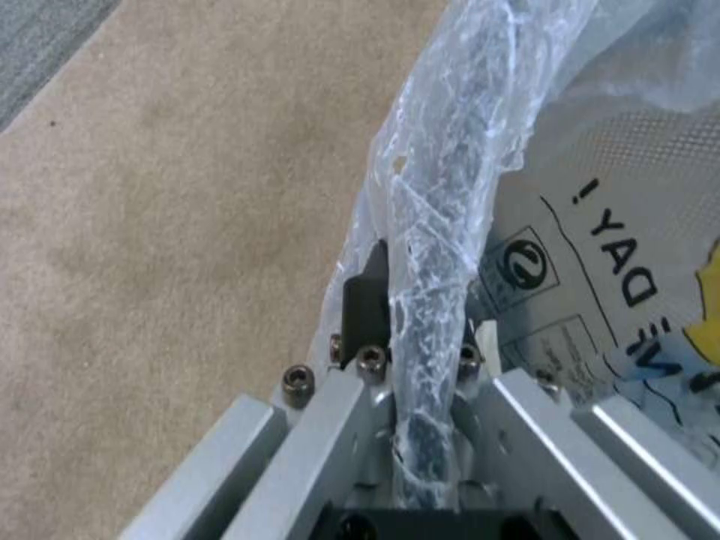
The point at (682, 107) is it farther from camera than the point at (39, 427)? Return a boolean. False
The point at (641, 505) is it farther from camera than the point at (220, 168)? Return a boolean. False
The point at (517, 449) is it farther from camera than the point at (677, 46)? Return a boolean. False
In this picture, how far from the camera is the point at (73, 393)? 39.1 centimeters
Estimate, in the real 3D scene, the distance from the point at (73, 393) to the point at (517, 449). 46.6 centimeters
